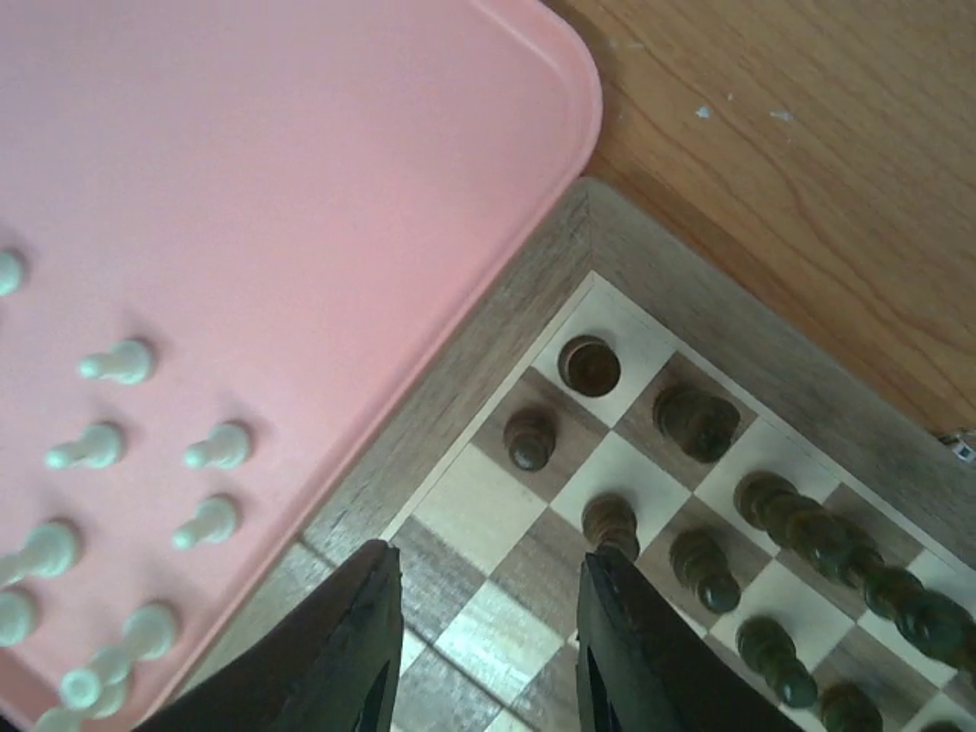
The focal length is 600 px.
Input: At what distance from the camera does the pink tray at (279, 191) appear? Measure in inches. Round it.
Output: 8in
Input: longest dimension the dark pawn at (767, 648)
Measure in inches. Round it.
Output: 1in
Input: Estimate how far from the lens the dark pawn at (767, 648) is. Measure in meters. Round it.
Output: 0.16m
